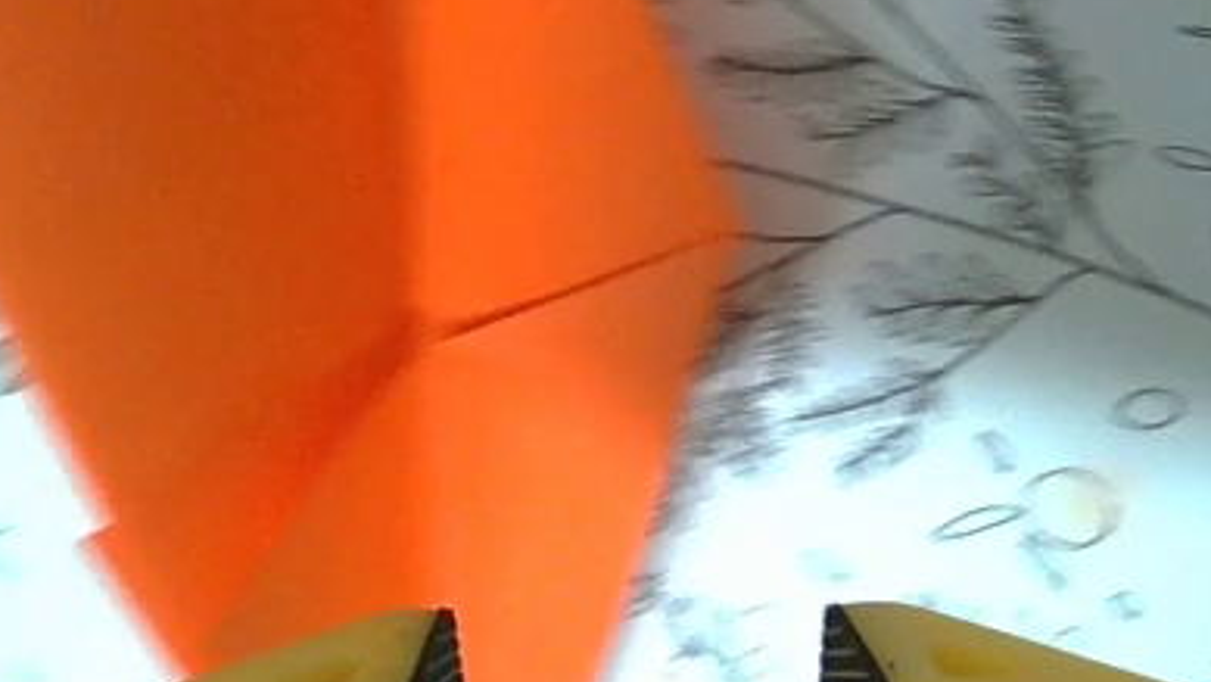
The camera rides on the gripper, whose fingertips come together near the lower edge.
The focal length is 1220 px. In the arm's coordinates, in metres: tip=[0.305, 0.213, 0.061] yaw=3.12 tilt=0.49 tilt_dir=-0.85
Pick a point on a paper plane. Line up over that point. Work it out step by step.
Paper plane: at (247, 45)
Where the gripper would land: (784, 474)
Gap right in the picture ≈ -0.050 m
Gap up in the picture ≈ 0.049 m
Picture right, in the arm's axes = (cos(yaw), sin(yaw)) = (cos(3.12), sin(3.12)) = (-1.000, 0.022)
Picture up, in the arm's axes = (-sin(yaw), cos(yaw)) = (-0.022, -1.000)
Move = gap right × picture right + gap up × picture up = -0.050 × (-1.000, 0.022) + 0.049 × (-0.022, -1.000) = (0.049, -0.050) m
Target = tip + move = (0.305, 0.213) + (0.049, -0.050) = (0.354, 0.163) m
Length of the move = √(0.049² + (-0.050)²) = 0.070 m
Already lined up (within 0.02 m)? 0.070 ≥ 0.02, so no
